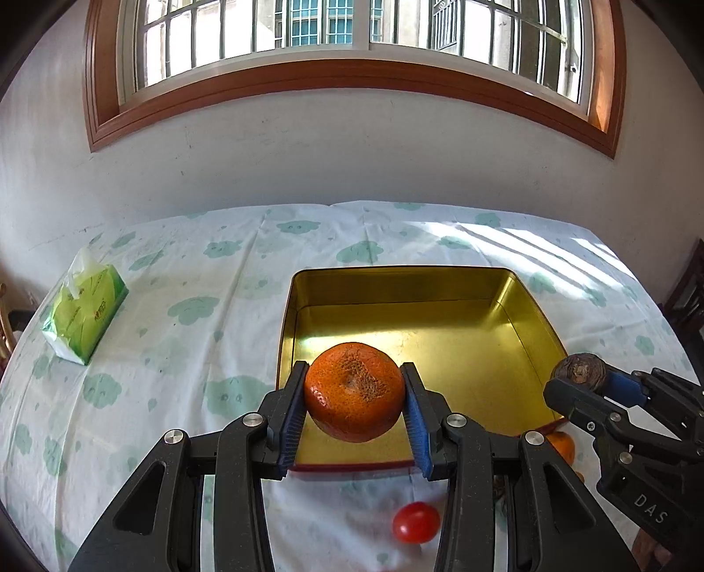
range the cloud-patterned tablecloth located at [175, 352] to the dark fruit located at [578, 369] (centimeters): 33.8
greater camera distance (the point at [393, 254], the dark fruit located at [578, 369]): point at [393, 254]
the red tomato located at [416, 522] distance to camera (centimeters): 11.9
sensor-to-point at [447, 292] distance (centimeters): 29.1
